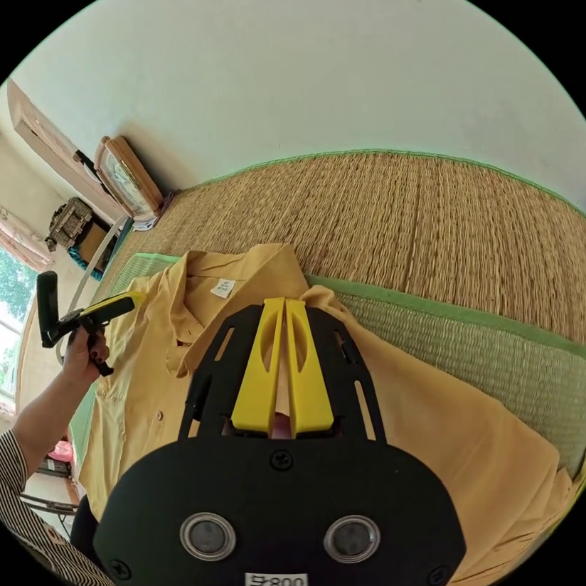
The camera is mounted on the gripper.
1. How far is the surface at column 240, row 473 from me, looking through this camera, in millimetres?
Roughly 37mm.
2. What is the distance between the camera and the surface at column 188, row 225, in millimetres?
Roughly 363mm.
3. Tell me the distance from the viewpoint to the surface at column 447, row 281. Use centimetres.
Roughly 13.5cm.
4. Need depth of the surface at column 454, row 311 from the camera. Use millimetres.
Roughly 123mm.
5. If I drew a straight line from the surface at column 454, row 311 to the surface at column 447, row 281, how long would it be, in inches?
Roughly 1.0in.
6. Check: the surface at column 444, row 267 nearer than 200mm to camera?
Yes.
